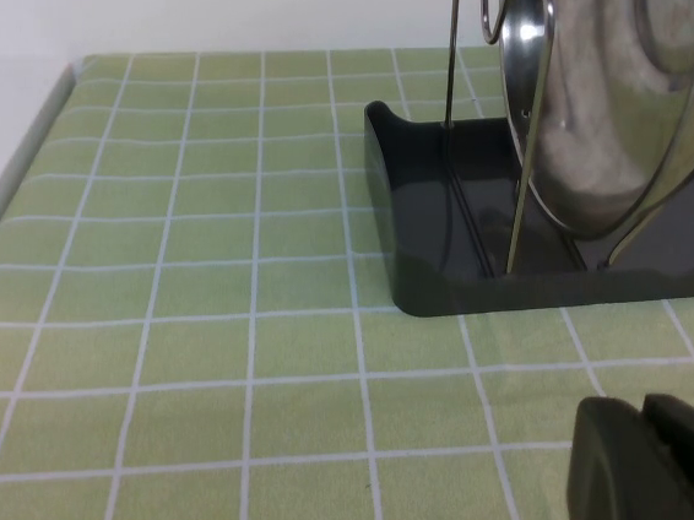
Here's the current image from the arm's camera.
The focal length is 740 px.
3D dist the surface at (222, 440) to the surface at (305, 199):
0.178 m.
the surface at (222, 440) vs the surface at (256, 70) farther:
The surface at (256, 70).
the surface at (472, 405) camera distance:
0.320 m.
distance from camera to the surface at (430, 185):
0.452 m.
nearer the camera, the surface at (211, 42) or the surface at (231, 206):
The surface at (231, 206).
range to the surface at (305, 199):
0.442 m.
